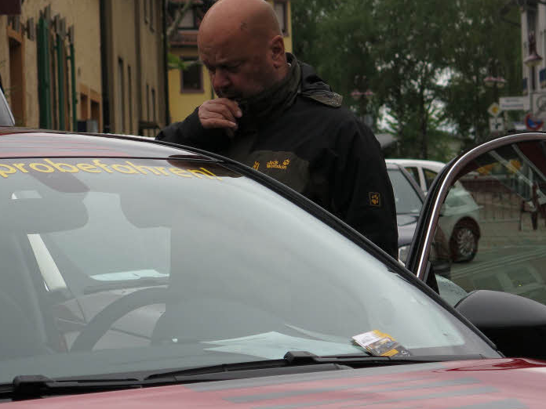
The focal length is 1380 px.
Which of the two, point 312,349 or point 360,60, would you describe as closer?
point 312,349

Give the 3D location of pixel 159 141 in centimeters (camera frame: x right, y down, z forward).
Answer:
(-30, -17, 367)

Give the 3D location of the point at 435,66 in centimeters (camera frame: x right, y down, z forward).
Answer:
(837, -712, 7083)

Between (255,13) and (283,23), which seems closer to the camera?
(255,13)

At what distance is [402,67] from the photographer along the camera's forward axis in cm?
7130

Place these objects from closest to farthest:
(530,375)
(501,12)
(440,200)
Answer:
(530,375) < (440,200) < (501,12)

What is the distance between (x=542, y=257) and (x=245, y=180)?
1.57m

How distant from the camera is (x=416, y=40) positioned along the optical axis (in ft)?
231

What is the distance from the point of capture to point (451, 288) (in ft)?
14.5

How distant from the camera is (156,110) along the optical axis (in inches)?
1567

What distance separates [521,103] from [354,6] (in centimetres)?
3281

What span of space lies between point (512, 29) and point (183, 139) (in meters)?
66.2

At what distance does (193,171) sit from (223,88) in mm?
1088

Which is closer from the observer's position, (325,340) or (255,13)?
(325,340)

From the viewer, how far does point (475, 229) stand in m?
4.55

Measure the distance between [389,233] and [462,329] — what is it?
1.24 m

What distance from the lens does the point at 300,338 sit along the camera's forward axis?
2800 mm

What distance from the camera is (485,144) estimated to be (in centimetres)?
444

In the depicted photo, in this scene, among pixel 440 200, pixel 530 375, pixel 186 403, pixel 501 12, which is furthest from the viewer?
pixel 501 12

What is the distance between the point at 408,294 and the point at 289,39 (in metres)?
70.1

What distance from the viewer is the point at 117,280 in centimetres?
295

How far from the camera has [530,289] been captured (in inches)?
179

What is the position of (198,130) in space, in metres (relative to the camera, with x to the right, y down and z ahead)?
(-0.24, -0.24, 4.39)
